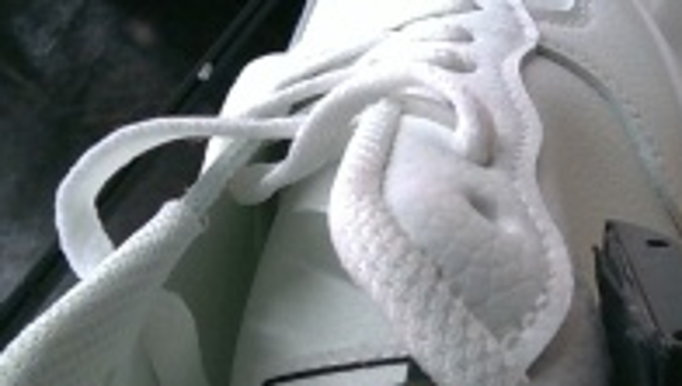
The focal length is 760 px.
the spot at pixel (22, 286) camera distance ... 1.30 m
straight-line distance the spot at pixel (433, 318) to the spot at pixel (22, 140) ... 1.44 m
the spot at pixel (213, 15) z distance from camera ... 1.62 m
